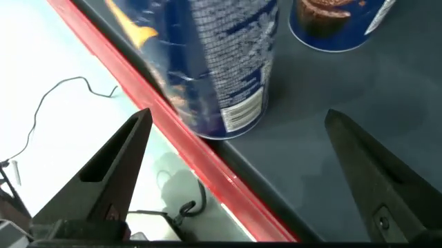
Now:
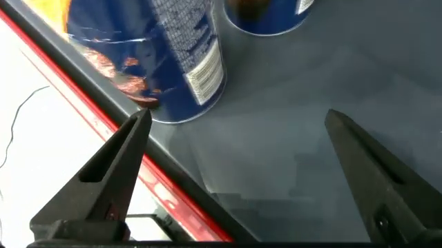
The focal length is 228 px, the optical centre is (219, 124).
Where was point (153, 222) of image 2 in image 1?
[164, 221]
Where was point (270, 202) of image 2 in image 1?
[345, 209]
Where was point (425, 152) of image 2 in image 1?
out of view
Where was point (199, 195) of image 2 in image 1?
[274, 195]
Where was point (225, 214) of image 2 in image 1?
[299, 216]
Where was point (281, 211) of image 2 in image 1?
[356, 219]
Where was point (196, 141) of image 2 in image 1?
[271, 145]
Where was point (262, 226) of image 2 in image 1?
[337, 231]
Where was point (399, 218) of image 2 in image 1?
on the gripper
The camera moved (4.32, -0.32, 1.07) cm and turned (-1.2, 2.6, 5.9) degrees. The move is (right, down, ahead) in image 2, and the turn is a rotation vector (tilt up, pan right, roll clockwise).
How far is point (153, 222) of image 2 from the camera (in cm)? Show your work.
Match in image 1: (164, 221)
Lens distortion: small
Corrected for the turn = (164, 221) rotated by (1.2, -2.6, -5.9) degrees = (164, 222)
Shift in x = 164 - 153 = 11 px
Pixels from centre = 164 - 219 = -55 px
Depth = (focal length * move right - pixels from centre * move ahead) / shift = (228 * 4.32 - (-55) * 1.07) / 11 = (984.96 - (-58.85)) / 11 = 1043.81 / 11 = 94.9 cm
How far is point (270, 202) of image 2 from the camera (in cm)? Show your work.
Match in image 1: (345, 209)
Lens distortion: small
Corrected for the turn = (345, 209) rotated by (1.2, -2.6, -5.9) degrees = (339, 189)
Shift in x = 339 - 270 = 69 px
Pixels from centre = 339 - 219 = 120 px
Depth = (focal length * move right - pixels from centre * move ahead) / shift = (228 * 4.32 - 120 * 1.07) / 69 = (984.96 - 128.4) / 69 = 856.56 / 69 = 12.4 cm
